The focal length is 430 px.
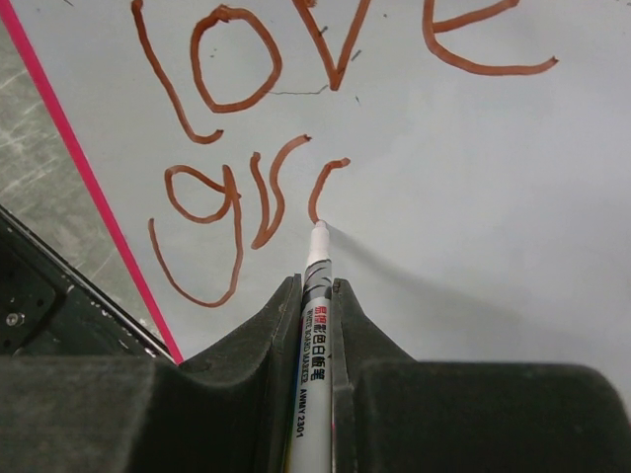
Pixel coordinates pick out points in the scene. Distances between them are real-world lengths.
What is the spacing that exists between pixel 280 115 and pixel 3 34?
45.7 cm

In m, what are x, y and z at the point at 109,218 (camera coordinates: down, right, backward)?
(-0.008, -0.094, -0.198)

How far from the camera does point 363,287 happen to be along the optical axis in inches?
8.22

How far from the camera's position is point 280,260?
0.203 meters

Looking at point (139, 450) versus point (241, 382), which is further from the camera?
point (241, 382)

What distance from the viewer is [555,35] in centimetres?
13.4

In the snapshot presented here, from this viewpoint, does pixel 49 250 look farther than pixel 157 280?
Yes

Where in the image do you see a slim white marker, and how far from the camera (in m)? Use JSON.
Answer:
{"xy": [317, 325], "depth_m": 0.122}

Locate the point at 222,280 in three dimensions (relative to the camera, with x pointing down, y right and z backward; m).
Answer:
(0.022, -0.046, -0.215)

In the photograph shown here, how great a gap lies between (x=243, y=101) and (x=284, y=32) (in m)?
0.029

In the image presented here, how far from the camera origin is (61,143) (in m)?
0.407

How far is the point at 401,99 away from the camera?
15.2 centimetres

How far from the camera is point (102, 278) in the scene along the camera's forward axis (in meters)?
0.367

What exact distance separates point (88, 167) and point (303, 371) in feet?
0.447

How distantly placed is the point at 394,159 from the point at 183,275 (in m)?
0.119

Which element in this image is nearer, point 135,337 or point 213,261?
point 213,261

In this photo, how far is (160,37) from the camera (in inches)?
5.79

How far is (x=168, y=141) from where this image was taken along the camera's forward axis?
0.171 meters
